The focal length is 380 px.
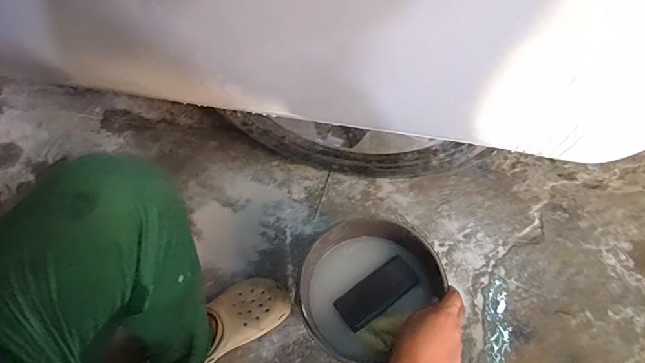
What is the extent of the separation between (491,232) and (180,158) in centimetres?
81.0

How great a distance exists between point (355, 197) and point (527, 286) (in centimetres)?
41.3

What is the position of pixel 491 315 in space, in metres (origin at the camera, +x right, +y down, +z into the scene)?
(0.339, 0.269, 0.768)

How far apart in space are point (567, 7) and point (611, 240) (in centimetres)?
70.0

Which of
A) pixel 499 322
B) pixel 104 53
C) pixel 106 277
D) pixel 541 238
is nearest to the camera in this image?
pixel 106 277

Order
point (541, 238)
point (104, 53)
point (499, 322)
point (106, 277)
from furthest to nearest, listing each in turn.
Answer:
point (541, 238), point (499, 322), point (104, 53), point (106, 277)

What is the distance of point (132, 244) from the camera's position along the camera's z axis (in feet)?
1.431

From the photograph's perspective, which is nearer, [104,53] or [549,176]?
[104,53]

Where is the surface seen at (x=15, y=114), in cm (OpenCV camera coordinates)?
(-96.7, -21.1, 120.6)

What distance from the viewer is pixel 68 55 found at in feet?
2.009

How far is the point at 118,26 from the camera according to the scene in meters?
0.510

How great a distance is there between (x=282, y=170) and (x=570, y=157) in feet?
2.115

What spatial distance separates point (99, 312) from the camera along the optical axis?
0.453 meters

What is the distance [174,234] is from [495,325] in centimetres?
63.6

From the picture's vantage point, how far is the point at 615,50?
363mm

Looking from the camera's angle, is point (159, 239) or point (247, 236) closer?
point (159, 239)

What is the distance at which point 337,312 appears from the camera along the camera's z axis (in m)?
0.638

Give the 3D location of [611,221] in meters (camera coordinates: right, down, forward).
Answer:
(0.640, 0.088, 0.848)

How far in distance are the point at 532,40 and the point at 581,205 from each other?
663 millimetres

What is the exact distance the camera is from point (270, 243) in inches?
35.44

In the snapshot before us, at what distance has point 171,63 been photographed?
0.554 metres

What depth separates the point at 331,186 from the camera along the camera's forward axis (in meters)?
0.952

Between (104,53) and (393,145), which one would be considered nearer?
(104,53)
